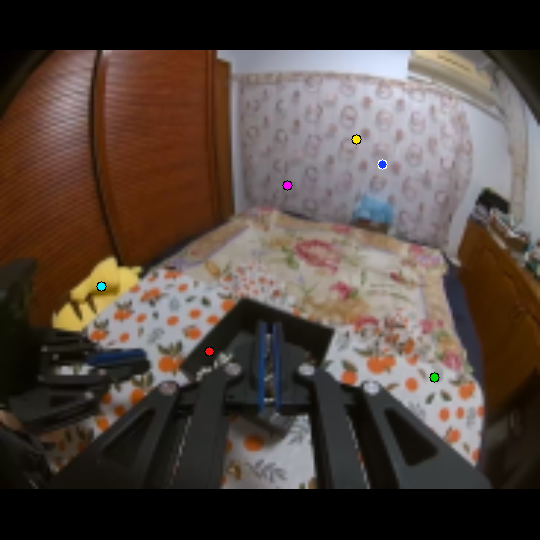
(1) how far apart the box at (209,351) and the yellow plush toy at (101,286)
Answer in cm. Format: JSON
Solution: {"result_cm": 53.7}
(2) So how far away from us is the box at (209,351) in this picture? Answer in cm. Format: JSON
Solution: {"result_cm": 23.3}
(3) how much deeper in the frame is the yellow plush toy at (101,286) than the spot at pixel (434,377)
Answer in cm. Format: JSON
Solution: {"result_cm": 30.2}
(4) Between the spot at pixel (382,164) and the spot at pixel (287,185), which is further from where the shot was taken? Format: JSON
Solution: {"result": "spot at pixel (287,185)"}
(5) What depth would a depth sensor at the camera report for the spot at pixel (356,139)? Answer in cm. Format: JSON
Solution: {"result_cm": 142.5}
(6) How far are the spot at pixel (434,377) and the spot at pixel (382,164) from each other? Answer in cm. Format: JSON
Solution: {"result_cm": 186.5}
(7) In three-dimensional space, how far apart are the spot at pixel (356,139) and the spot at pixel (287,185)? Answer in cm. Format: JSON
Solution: {"result_cm": 85.1}
